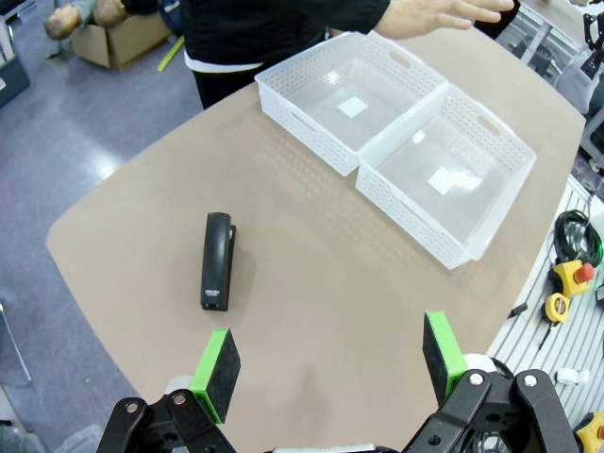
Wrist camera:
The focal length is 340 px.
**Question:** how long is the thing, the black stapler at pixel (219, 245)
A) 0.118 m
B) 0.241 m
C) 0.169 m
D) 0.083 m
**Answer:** A) 0.118 m

